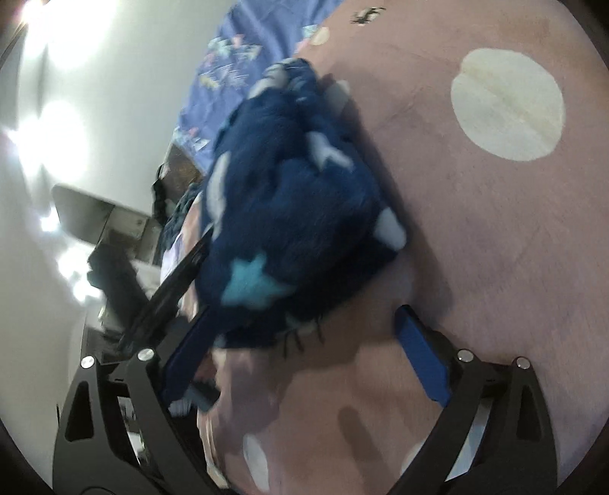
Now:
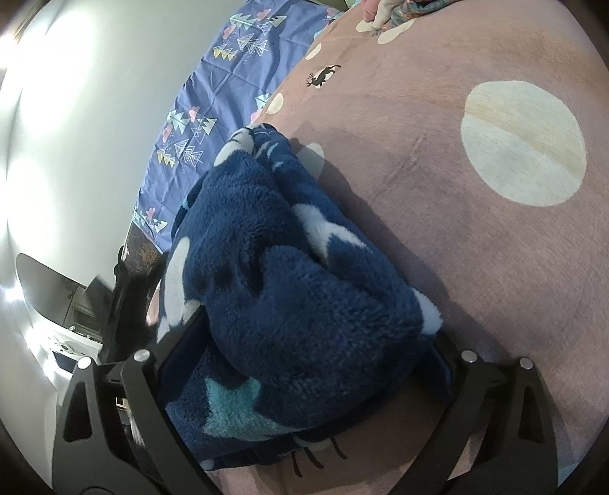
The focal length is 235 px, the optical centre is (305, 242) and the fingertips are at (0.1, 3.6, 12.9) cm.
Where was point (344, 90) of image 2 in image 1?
[376, 36]
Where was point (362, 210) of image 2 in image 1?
[366, 139]
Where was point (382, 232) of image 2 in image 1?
[376, 156]
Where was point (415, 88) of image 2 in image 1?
[426, 44]
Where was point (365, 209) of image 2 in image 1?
[368, 138]
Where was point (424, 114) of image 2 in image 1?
[427, 68]
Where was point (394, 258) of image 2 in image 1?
[379, 176]
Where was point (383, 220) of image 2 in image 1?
[379, 147]
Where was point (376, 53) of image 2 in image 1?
[408, 7]
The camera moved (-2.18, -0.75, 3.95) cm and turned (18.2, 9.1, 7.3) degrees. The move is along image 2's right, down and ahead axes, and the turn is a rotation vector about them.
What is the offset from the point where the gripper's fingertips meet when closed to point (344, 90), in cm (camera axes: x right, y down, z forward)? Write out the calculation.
Match in image 1: (376, 36)
Lens distortion: too large to triangulate
Depth by eye ~ 19.7 cm
Right of the camera ~ 3.9 cm
Down from the camera ~ -15.2 cm
From the fingertips = (right, down, depth) - fingertips = (3.9, -15.2, 19.7) - (0.1, 3.6, 12.9) = (3.8, -18.8, 6.8) cm
Between the fingers? no
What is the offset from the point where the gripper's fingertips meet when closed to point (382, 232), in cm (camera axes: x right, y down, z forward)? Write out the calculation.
Match in image 1: (376, 156)
Lens distortion: small
With the camera's turn undone = (376, 156) rotated by (-18.2, -9.1, -7.3) degrees = (328, 230)
Disparity in x = 328 - 382 = -54 px
Pixels from centre = 328 - 305 = 23 px
Depth = (focal length * move right - pixels from centre * move ahead) / disparity = (235 * (-2.18) - 23 * 3.95) / (-54) = (-512.3 - 90.85) / (-54) = -603.15 / (-54) = 11.2 cm
Right of the camera = (x - centre x) * depth / focal length = (382 - 305) * 11.2 / 235 = 3.7 cm
Down from the camera = (y - centre y) * depth / focal length = (232 - 242) * 11.2 / 235 = -0.5 cm
From the fingertips = (right, down, depth) - fingertips = (3.7, -0.5, 11.2) - (0.1, 3.6, 12.9) = (3.6, -4.1, -1.7) cm
Between the fingers? no
